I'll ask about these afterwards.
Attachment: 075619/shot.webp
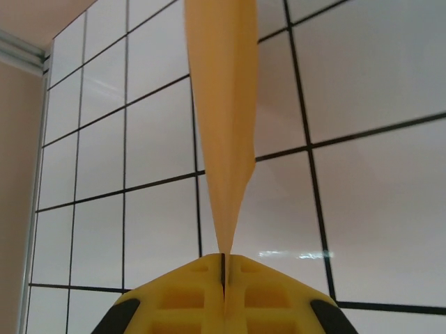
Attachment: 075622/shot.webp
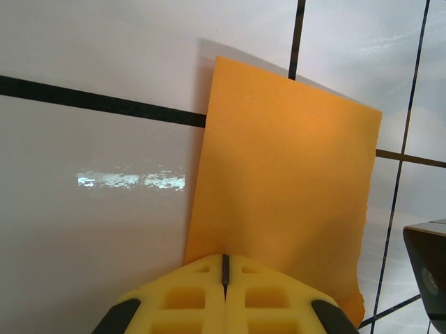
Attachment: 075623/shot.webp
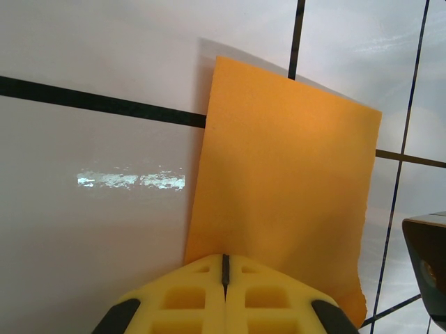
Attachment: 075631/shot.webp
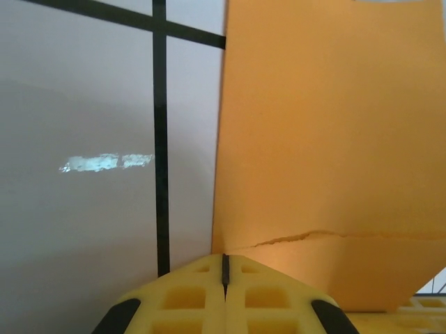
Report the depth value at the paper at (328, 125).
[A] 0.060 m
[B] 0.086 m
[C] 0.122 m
[C]
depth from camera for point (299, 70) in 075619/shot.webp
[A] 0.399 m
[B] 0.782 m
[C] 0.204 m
[C]
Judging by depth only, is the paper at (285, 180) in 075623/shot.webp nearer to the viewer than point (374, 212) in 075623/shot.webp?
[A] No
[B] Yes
[B]
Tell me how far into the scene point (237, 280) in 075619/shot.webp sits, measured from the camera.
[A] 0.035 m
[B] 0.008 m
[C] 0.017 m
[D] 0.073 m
[D]
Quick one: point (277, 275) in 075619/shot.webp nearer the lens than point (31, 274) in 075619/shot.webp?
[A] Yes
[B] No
[A]
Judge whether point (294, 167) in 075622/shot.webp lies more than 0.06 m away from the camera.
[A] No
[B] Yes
[B]
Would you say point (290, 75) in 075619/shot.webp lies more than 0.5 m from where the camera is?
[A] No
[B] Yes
[A]
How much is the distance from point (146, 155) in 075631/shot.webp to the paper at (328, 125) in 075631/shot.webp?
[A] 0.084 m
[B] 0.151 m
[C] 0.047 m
[A]
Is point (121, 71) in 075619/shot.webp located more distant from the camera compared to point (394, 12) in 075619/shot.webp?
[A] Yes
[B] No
[A]
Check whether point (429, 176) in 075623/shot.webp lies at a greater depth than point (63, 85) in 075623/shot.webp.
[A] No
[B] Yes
[B]
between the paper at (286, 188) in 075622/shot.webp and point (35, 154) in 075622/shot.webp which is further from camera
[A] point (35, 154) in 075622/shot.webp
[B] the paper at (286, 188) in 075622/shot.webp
[B]
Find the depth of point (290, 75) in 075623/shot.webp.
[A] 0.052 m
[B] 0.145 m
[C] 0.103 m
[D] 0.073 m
[C]
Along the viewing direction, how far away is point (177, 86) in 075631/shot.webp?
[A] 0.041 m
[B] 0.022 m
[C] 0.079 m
[C]
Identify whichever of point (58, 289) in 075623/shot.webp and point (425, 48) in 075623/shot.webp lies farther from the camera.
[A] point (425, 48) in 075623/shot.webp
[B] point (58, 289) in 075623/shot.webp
[A]
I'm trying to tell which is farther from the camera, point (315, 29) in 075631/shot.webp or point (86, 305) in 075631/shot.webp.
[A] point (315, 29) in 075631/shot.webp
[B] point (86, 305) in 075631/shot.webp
[A]
